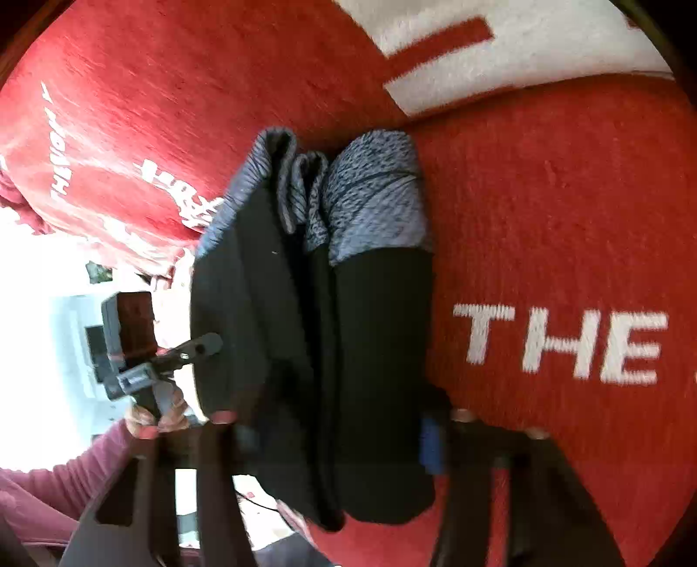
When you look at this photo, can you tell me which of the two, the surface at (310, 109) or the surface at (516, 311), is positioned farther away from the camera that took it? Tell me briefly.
It would be the surface at (310, 109).
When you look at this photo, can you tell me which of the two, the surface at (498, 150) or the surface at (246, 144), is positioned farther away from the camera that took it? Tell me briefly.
It would be the surface at (246, 144).
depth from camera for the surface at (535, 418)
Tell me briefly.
It's 0.078 meters away.
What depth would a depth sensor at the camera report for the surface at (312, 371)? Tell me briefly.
About 0.113 meters from the camera.
